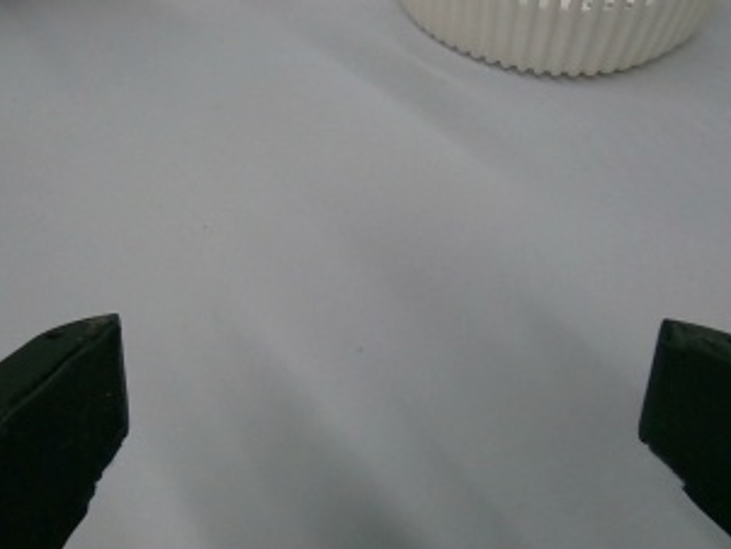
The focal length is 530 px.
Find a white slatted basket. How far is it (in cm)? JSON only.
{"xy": [547, 37], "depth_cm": 21.2}
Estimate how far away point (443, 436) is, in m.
0.147
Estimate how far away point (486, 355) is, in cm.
15.9
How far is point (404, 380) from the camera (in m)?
0.158
